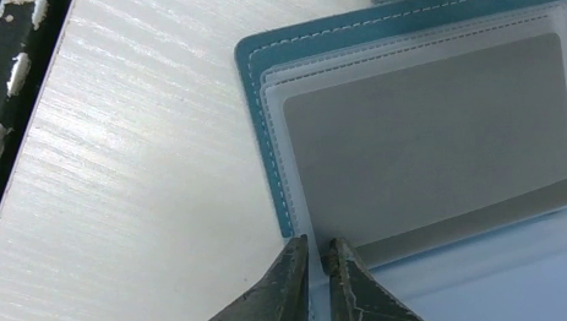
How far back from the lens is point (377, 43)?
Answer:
15.0 cm
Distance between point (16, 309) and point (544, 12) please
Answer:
17.5 cm
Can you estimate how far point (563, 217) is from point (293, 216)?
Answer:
8.9 cm
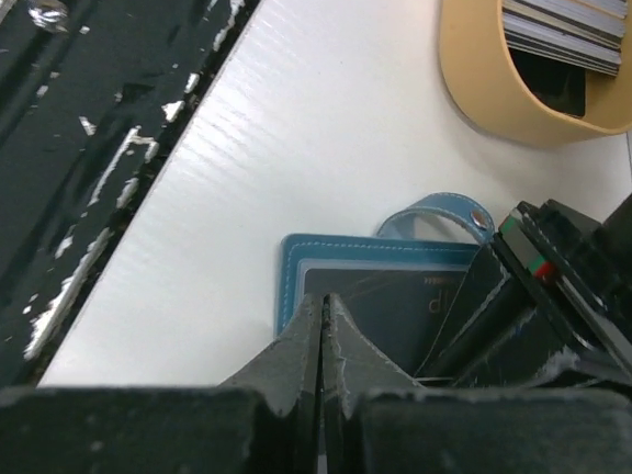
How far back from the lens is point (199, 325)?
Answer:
17.3 cm
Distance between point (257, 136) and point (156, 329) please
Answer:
8.1 cm
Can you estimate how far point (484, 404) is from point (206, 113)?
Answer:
16.5 cm
